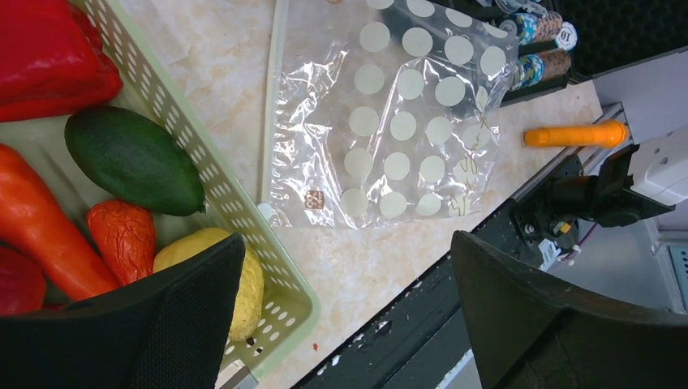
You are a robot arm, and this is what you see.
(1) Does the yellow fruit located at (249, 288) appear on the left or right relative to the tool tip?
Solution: left
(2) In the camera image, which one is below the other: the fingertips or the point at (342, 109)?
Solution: the fingertips
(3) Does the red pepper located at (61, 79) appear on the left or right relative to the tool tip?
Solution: left
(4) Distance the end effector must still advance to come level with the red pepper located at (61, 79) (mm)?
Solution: 102 mm
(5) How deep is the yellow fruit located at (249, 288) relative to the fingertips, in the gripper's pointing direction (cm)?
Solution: 2.8 cm
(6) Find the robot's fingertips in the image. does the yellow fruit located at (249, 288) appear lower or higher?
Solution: lower
